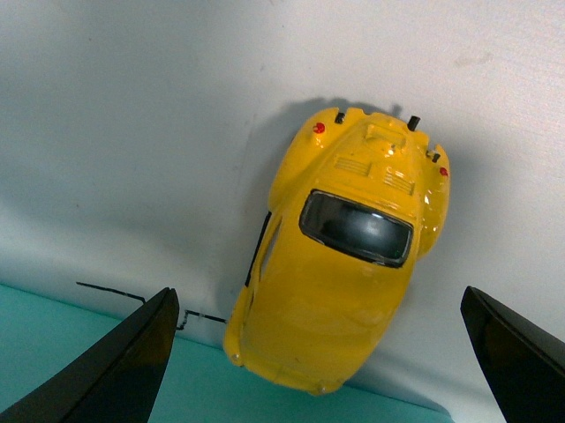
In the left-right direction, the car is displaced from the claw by 0.5 cm right.
